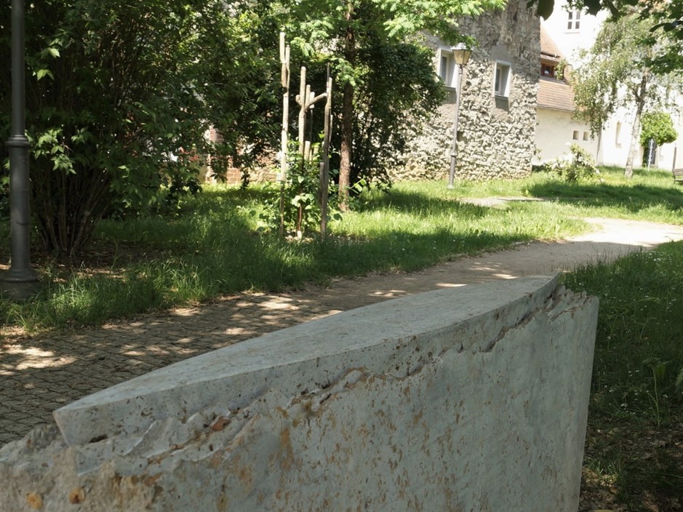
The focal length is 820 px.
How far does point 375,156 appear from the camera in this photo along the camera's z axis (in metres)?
16.1

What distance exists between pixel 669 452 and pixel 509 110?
25596 millimetres

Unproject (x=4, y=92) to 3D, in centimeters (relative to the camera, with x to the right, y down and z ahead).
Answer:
(-336, -163, 839)

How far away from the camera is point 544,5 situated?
4997 mm

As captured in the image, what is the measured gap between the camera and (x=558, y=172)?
96.9ft

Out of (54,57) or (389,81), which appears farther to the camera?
(389,81)

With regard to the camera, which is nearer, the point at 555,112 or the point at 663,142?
the point at 555,112

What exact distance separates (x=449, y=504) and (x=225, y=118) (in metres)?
7.69

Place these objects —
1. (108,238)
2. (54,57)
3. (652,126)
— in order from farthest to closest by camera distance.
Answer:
(652,126)
(108,238)
(54,57)

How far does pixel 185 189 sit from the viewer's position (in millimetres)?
12727

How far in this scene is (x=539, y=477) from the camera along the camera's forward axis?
2.79m

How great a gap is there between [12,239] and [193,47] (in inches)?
117

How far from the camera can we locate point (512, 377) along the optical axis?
2.54 meters

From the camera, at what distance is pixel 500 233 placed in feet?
44.0

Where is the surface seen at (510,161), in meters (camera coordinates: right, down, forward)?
(6.07, -3.42, 29.46)

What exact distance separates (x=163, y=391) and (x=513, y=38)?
28.4 meters

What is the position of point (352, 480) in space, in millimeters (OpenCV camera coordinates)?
(26, 524, 1918)

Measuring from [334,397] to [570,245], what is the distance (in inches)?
465

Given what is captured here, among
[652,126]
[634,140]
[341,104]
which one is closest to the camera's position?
[341,104]

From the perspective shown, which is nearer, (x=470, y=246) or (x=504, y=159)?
(x=470, y=246)

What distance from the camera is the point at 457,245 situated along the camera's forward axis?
38.6 feet

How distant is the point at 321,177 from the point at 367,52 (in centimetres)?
544

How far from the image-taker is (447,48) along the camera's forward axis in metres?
25.7
